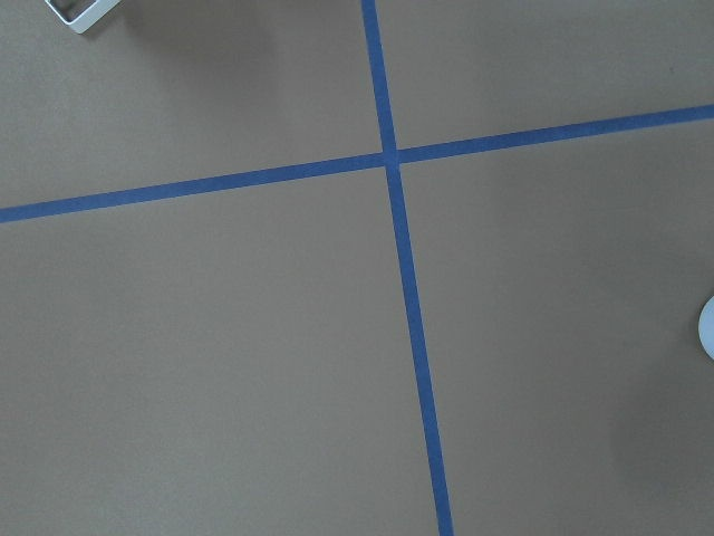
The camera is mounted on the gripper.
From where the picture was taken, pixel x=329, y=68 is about 36.5 centimetres away.
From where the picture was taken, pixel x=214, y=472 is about 36.8 centimetres away.
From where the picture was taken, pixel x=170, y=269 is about 36.7 centimetres away.
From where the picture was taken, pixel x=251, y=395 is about 36.8 centimetres away.
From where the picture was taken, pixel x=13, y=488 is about 37.0 centimetres away.
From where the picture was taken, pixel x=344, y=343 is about 36.7 centimetres away.
